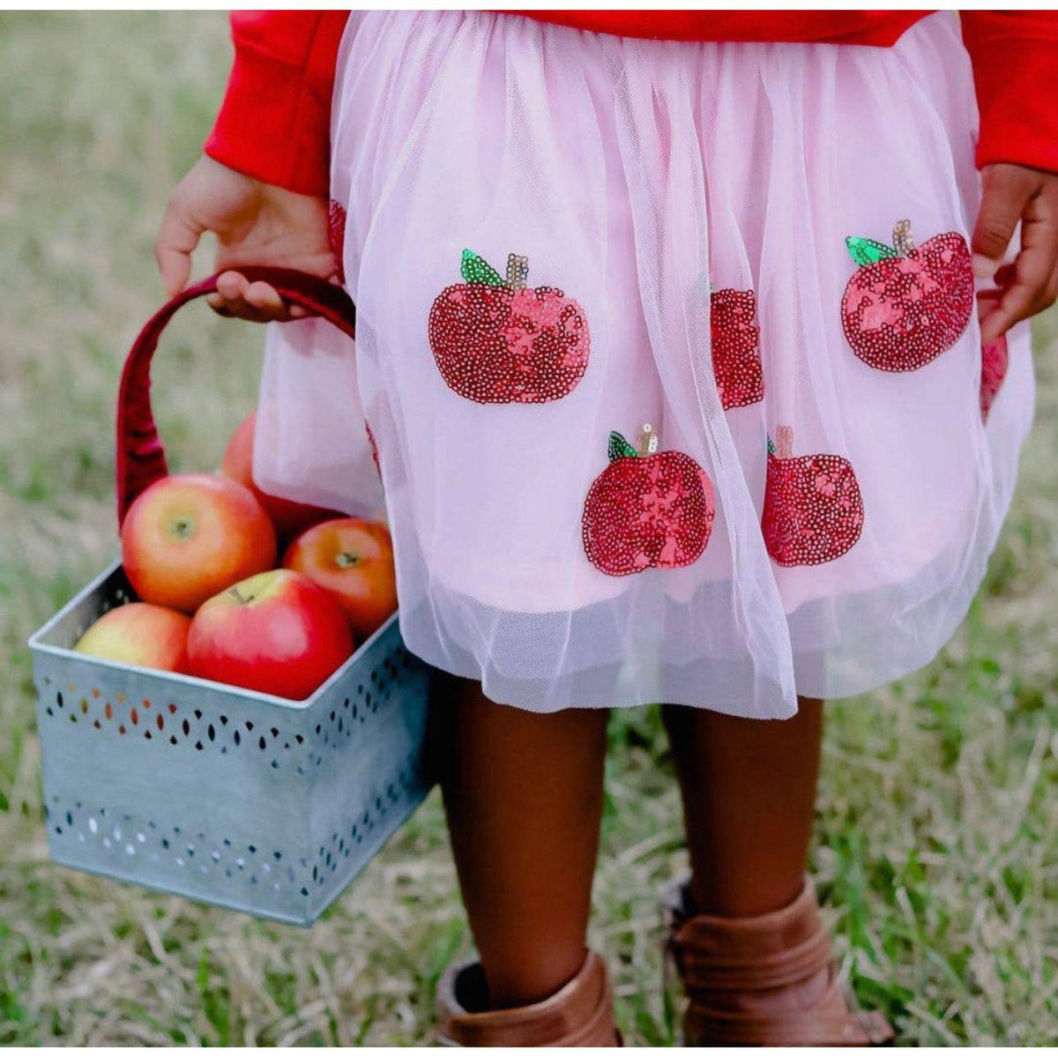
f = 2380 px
Operator: Taking depth into account, what's the distance between the apple seen at (270, 635) and the pink tulle skirt seen at (658, 355) (m)?
Robot: 0.223
Operator: Am I right that the pink tulle skirt seen at (658, 355) is closer to the camera than the brown leather boot seen at (763, 978), or not? (yes/no)
Robot: yes
Operator: What is the depth value of pixel (590, 531) (m)?
Robot: 1.025
Operator: What distance separates the apple seen at (270, 635) from the camera (m)?
Robot: 1.076
Operator: Roughly how far is the brown leather boot seen at (763, 978) from pixel (590, 531) in the actual scene (m)?
Robot: 0.302
Operator: Measure how far pixel (534, 611) and the galvanized metal basket seen at (220, 740) are from each other. [m]
Robot: 0.155
Operator: Please report the distance between the lens and the galvanized metal basket seen at (220, 740). [m]
Robot: 1.062
Operator: Depth of pixel (534, 611) from the viewer (m)?
Robot: 1.030
